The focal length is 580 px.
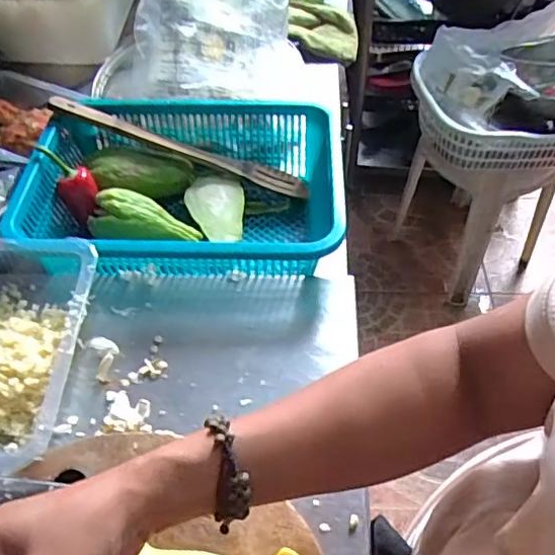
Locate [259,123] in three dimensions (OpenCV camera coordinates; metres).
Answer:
(-0.020, -0.177, 0.664)

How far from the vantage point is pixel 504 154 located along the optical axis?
1207 mm

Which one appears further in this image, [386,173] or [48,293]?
[386,173]

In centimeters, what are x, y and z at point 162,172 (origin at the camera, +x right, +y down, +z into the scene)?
(-12.5, -11.4, 63.4)

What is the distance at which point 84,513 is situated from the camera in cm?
28.0

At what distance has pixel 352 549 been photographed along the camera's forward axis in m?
0.40

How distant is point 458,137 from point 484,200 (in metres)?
0.22

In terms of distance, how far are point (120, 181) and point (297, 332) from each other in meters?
0.26

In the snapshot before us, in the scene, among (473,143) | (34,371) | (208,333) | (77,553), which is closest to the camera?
(77,553)

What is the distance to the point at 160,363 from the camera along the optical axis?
0.50m

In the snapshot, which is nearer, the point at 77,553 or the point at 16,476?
the point at 77,553

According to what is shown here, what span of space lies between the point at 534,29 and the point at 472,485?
126.7 cm

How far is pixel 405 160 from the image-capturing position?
70.99 inches

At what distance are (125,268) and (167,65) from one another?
259 millimetres

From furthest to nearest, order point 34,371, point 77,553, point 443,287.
1. point 443,287
2. point 34,371
3. point 77,553

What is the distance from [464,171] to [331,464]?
106.8 centimetres

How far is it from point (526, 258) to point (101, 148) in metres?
1.37

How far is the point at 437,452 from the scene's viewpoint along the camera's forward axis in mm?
346

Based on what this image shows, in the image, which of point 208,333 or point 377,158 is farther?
point 377,158

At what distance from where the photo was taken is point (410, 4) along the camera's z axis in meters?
1.70

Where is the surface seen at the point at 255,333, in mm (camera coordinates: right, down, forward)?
(-19, 50, 520)

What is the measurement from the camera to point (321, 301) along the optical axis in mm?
539

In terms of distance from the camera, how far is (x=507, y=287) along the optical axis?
5.280 feet
